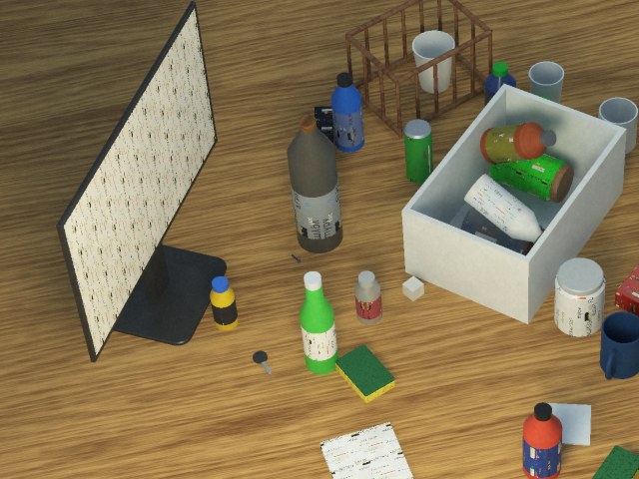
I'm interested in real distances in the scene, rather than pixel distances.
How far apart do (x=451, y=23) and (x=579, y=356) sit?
3.062ft

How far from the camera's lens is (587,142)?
3665mm

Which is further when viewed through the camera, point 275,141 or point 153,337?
point 275,141

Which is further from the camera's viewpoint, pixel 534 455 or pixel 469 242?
pixel 469 242

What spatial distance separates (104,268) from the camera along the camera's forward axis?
3300 millimetres

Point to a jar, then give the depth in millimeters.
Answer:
[536,177], 3667 millimeters

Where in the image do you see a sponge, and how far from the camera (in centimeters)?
[364,373], 343.7 centimeters

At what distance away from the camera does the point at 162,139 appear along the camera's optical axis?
3427 millimetres

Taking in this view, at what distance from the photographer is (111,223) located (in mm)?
3287

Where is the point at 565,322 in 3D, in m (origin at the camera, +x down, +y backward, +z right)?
(0.150, -3.468, 0.442)

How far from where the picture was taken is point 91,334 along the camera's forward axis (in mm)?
3307

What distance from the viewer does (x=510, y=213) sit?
349.8cm

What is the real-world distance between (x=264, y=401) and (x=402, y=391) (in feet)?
0.813

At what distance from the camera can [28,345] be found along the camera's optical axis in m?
3.571

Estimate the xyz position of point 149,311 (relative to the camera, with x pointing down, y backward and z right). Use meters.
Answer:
(0.135, -3.592, -0.317)

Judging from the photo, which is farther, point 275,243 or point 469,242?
point 275,243

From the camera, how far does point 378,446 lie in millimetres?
3347

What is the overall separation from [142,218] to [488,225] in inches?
25.45

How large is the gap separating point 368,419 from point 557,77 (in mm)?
865
